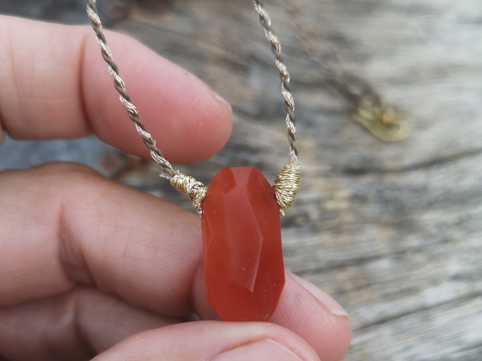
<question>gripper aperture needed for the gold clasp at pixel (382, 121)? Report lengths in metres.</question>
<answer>Approximately 0.007 m.</answer>
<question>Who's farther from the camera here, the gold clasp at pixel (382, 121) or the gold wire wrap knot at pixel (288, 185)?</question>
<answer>The gold clasp.</answer>
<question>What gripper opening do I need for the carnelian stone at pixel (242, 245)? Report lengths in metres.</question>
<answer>Approximately 0.011 m.</answer>
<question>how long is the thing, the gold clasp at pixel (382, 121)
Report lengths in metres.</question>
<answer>Approximately 0.012 m.</answer>
